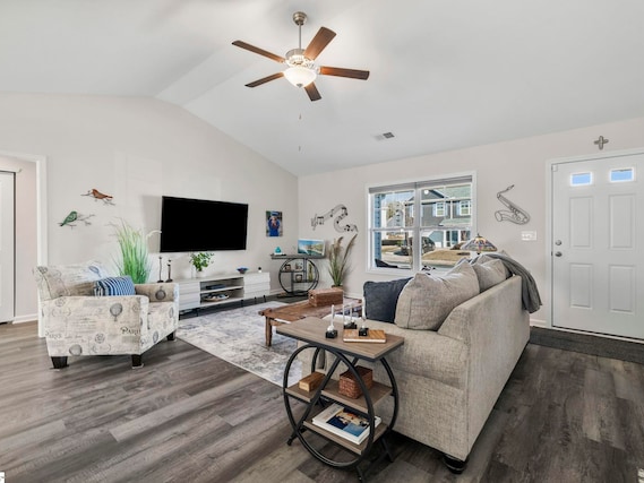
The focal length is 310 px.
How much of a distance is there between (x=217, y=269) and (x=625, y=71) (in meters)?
5.55

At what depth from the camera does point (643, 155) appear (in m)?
3.20

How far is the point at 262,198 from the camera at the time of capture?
5991 mm

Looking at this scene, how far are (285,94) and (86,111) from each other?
2509mm

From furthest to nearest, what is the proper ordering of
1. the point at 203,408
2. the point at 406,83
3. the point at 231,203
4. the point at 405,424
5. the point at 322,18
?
the point at 231,203 > the point at 406,83 > the point at 322,18 > the point at 203,408 > the point at 405,424

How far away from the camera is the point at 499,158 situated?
13.4 ft

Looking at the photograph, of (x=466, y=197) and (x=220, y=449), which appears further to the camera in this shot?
(x=466, y=197)

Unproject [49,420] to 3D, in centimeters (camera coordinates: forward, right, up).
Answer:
(202, -169, -111)

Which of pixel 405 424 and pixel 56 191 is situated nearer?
pixel 405 424

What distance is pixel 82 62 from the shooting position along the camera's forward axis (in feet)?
10.7

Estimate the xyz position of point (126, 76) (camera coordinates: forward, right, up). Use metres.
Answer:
(3.73, -2.25, 1.91)

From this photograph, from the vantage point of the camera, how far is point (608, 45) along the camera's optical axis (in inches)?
98.7

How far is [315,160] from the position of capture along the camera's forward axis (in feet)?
18.8

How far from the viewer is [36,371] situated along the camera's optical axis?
9.03 feet

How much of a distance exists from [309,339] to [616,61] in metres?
3.50

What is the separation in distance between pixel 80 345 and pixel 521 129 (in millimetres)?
5138

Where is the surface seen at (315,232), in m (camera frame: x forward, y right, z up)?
(6.35, -0.12, 0.18)

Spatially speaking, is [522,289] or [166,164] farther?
[166,164]

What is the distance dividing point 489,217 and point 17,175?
6383mm

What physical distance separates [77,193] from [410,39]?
13.8 ft

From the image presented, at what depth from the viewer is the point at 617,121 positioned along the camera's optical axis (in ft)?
10.9

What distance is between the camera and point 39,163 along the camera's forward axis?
3.76m

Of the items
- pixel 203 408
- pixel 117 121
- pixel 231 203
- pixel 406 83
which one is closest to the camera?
pixel 203 408
